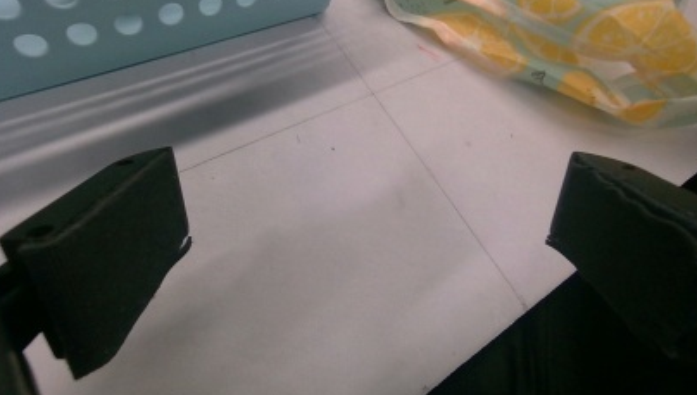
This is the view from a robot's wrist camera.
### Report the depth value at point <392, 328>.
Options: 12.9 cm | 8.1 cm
12.9 cm

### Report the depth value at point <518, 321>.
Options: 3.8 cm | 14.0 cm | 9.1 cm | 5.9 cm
14.0 cm

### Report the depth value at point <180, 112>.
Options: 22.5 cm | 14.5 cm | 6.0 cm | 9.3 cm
14.5 cm

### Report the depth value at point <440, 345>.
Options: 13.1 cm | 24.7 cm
13.1 cm

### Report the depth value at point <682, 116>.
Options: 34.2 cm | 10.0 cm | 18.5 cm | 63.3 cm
18.5 cm

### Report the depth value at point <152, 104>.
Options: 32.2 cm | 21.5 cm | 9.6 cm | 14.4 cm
14.4 cm

